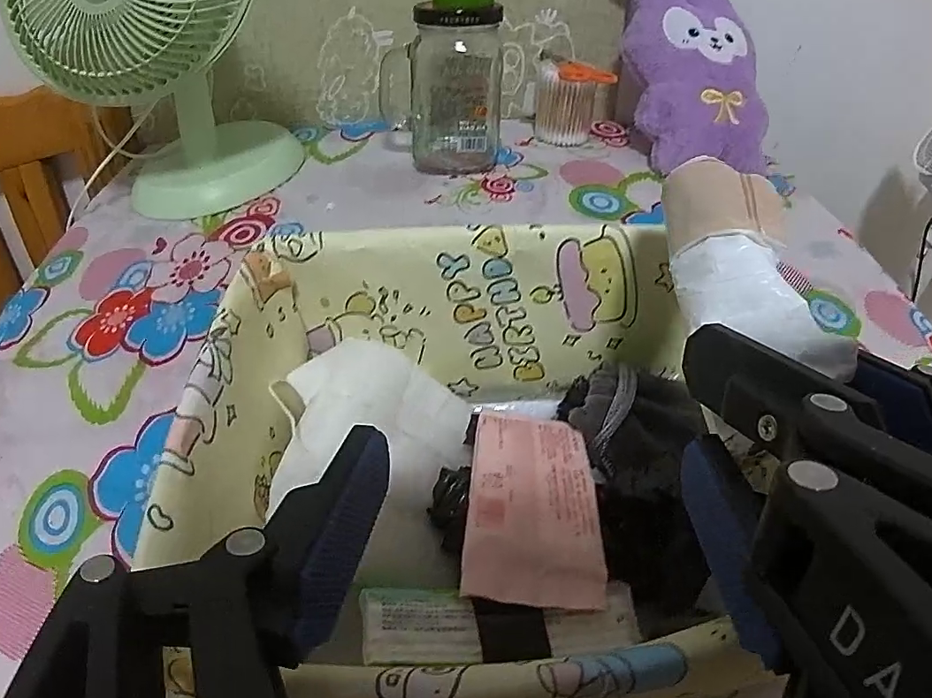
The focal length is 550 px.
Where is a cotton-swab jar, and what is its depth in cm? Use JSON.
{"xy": [568, 86], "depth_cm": 47.2}
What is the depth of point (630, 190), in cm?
44.9
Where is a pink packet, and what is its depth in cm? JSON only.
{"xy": [533, 549], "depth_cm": 13.7}
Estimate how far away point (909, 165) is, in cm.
68.5
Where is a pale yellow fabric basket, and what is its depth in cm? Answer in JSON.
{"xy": [504, 313], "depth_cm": 20.9}
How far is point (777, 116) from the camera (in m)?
0.612
